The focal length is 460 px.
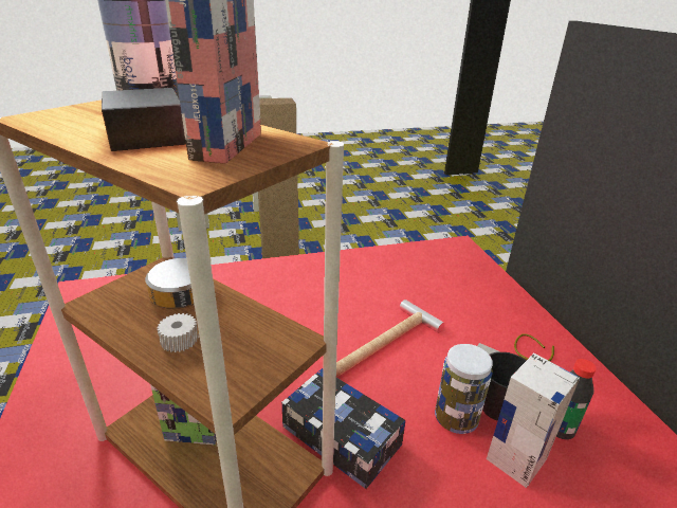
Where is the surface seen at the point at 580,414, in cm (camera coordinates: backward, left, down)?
(-76.2, -39.7, 26.4)

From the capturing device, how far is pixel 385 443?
2.315 ft

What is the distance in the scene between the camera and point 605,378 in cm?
92.1

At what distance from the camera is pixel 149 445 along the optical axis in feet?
2.446

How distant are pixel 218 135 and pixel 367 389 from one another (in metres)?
0.623

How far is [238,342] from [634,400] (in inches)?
29.91

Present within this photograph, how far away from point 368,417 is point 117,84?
1.918ft

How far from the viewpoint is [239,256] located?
2.893 metres

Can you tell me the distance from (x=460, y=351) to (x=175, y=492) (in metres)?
0.487

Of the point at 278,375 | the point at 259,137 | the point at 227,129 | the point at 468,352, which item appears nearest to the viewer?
the point at 227,129

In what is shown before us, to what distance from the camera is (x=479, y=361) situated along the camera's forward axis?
0.748 m

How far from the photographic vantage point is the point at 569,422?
77.3 cm

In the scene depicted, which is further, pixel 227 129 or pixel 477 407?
pixel 477 407

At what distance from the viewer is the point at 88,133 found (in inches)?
18.45

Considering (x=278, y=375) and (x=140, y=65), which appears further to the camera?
(x=278, y=375)

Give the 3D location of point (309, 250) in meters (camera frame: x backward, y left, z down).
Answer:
(-2.983, 0.187, -0.024)

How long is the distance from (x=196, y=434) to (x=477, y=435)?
47.0 centimetres

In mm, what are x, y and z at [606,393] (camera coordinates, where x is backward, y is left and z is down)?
(-887, -513, 266)

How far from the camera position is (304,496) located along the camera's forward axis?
0.690 meters

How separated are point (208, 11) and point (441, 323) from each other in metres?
0.813

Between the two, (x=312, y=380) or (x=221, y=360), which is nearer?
(x=221, y=360)

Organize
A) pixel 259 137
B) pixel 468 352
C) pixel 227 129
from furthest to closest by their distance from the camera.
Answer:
pixel 468 352
pixel 259 137
pixel 227 129

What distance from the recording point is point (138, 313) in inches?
24.70
